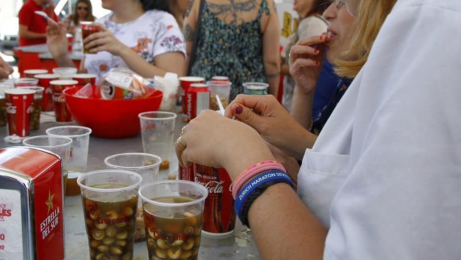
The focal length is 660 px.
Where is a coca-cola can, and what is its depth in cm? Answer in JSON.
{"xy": [216, 200], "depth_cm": 87.1}
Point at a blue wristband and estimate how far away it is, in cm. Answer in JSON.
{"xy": [257, 184], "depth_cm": 73.9}
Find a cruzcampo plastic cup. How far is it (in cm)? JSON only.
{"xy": [109, 217], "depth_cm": 79.4}
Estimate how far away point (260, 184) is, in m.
0.74
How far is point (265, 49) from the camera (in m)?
2.09
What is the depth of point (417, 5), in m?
0.64
